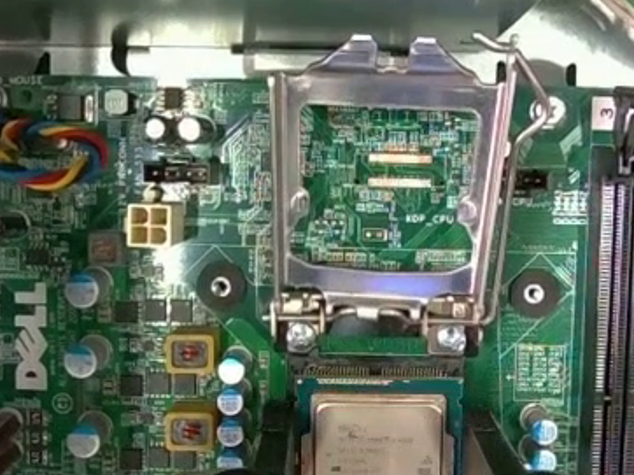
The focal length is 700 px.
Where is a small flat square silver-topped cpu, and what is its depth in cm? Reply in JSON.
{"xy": [375, 463], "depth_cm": 15.5}
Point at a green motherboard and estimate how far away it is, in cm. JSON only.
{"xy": [20, 302], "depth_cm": 16.7}
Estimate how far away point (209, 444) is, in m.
0.16
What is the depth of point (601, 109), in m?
0.16
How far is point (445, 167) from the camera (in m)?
0.17
